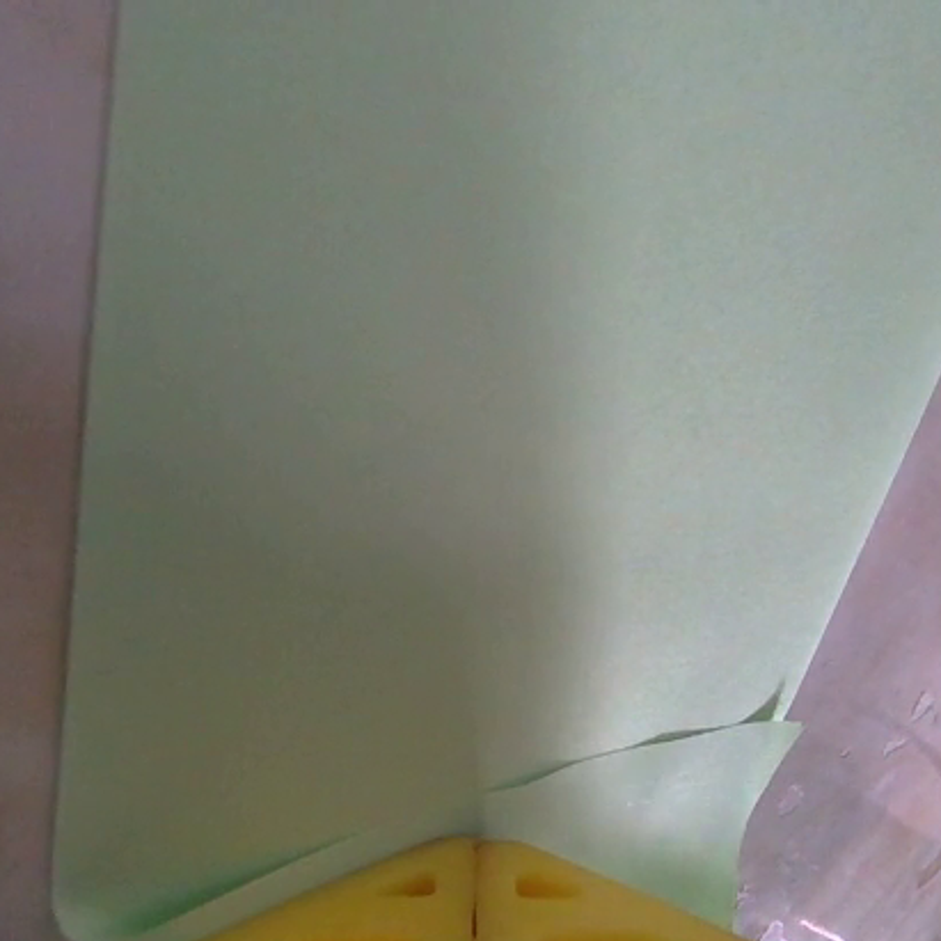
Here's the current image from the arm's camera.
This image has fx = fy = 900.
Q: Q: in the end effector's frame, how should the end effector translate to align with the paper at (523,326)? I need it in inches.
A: 0.1 inches to the right, 2.3 inches up
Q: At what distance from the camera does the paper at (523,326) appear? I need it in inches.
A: 2.8 inches
